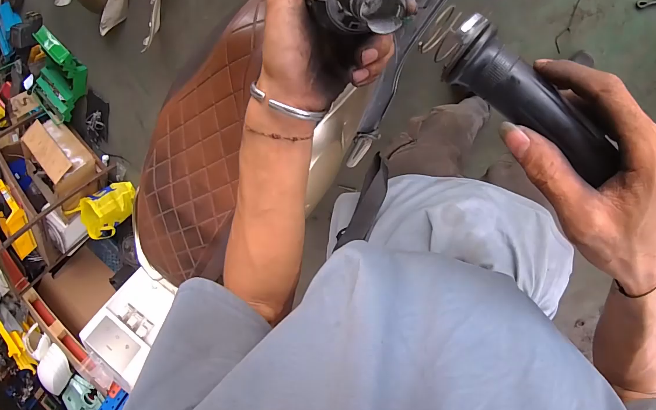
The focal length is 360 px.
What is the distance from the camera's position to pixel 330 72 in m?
0.255

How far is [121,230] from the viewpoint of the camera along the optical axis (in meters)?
2.190

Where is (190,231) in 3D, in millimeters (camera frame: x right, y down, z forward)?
(-300, 56, 733)

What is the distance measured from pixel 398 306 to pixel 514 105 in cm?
16.3

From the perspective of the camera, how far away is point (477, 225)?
405mm

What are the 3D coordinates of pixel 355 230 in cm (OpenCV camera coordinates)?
(3.4, 3.2, 44.2)

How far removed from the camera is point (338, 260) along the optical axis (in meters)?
0.316

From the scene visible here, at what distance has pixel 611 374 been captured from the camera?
240mm

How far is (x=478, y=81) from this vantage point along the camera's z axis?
16.4 centimetres

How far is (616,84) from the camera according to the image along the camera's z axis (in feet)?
0.402

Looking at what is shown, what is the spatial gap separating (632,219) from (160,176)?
0.779m

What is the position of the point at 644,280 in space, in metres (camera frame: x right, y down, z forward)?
(0.179, 0.046, 0.143)

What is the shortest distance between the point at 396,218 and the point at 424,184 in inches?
3.45

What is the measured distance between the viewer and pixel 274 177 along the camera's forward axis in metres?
0.289

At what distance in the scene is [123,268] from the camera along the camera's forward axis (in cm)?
248.6

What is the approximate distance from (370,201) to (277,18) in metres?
0.290

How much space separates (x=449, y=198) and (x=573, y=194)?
0.291 metres
